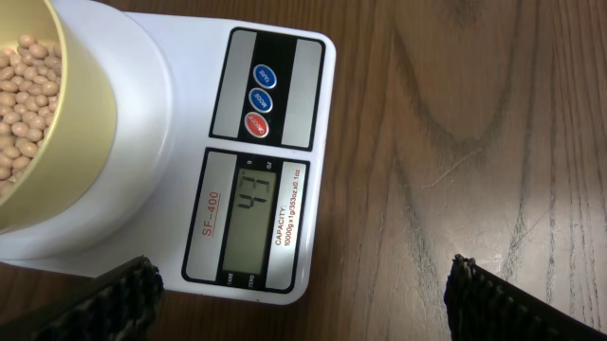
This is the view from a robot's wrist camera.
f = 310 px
- Determine the physical width of the display.
- 0.8 in
- What would the display measure tip to tip?
- 2.0 in
- What distance separates the bowl from the camera?
- 4.6 in
- How much distance separates the camera from the display?
- 6.3 in
- What is the direct line distance between the bowl at [66, 166] and the display at [253, 193]?
- 3.1 in
